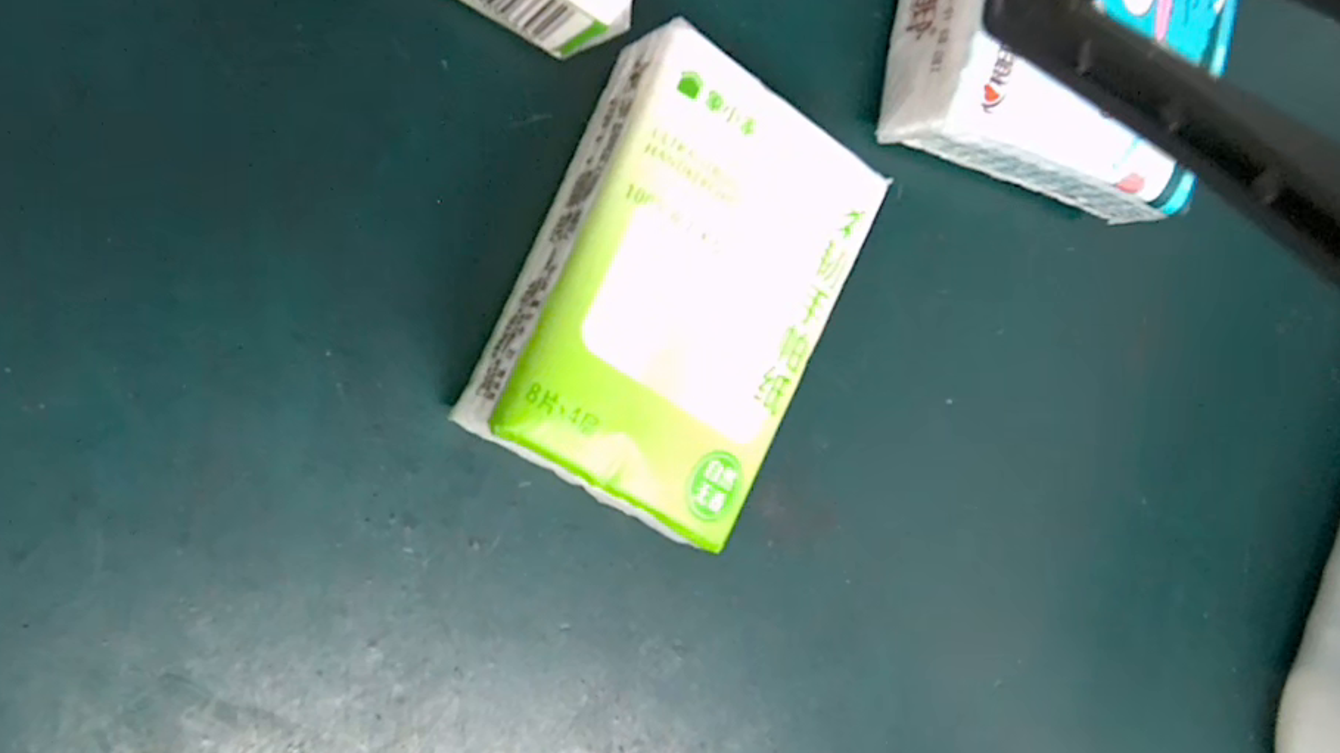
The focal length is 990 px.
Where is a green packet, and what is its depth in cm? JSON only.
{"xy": [702, 236], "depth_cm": 16.8}
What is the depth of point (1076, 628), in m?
0.253
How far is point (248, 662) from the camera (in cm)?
17.6
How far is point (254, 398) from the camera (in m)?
0.170
